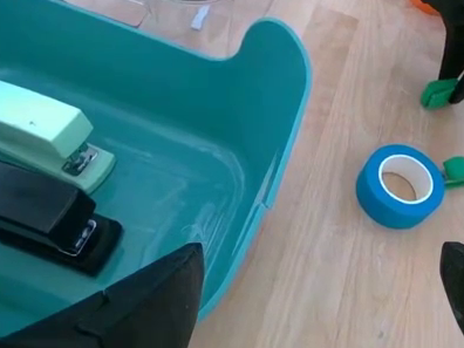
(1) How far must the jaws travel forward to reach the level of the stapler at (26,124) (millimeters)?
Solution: 118
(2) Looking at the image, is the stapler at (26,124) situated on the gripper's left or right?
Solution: left
